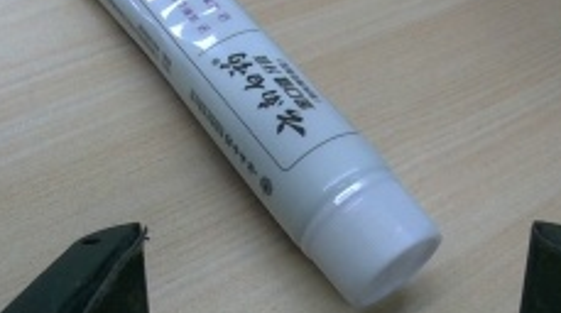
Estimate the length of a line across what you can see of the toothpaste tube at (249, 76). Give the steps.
Real size ≈ 2.8 cm
Endpoints: (199, 118), (281, 51)
Apparent size = √((281 - 199)² + (118 - 51)²) = 106 px
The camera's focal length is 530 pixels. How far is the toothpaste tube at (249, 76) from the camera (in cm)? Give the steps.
Depth = focal length · real size / apparent size = 530 · 2.8 / 106 = 14.0 cm
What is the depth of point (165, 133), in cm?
15.7
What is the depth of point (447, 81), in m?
0.180
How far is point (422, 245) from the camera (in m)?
0.120
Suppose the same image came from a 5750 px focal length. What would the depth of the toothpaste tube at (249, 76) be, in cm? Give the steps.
Depth = focal length · real size / apparent size = 5750 · 2.8 / 106 = 151.9 cm
